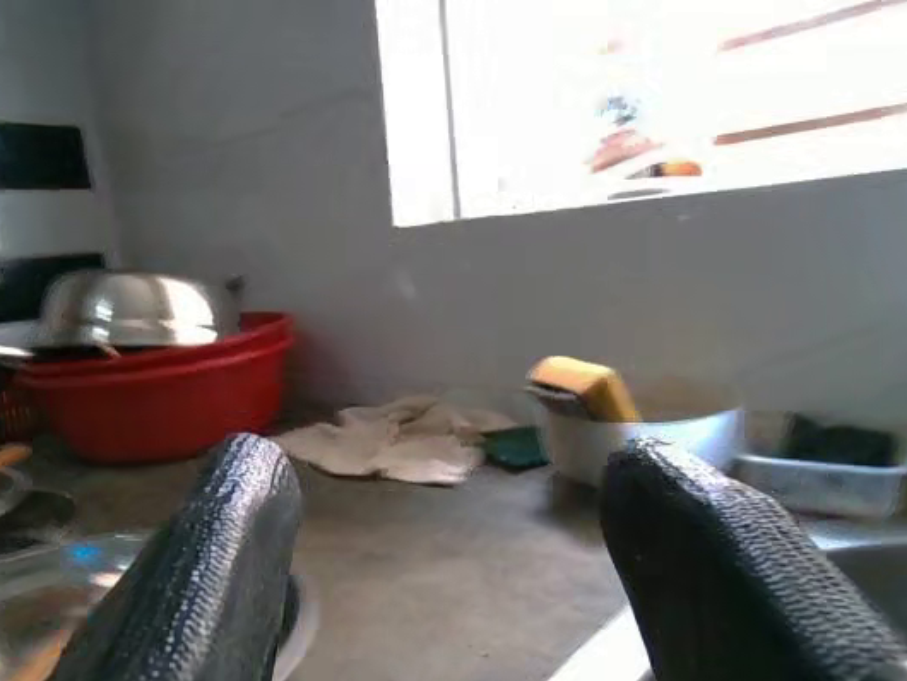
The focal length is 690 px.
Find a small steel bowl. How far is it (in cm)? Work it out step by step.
Pixel: (120, 308)
Edge pixels: (43, 308), (235, 308)
Size in the image = 235 − 43 = 192 px
Actual size ≈ 19.4 cm
Depth = focal length × actual size ÷ size in the image = 690 × 19.4 ÷ 192 = 69.7 cm
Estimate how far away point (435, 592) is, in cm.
36.3
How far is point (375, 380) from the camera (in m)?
0.780
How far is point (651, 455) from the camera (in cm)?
9.0
